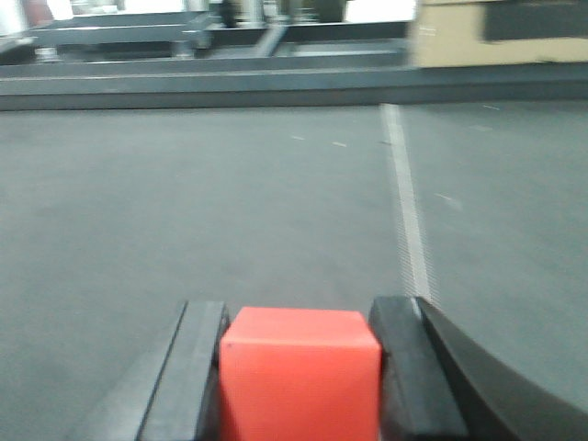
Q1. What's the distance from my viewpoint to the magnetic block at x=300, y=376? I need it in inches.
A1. It's about 3.6 inches away.

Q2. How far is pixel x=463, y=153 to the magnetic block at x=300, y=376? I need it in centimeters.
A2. About 79.1 centimeters.

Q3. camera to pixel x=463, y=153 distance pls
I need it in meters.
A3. Depth: 0.812 meters.

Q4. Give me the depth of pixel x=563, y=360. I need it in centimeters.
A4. About 44.3 centimeters.

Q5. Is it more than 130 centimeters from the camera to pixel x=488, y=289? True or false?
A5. false

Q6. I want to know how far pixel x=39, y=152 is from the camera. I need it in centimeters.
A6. Somewhere near 94.5 centimeters.

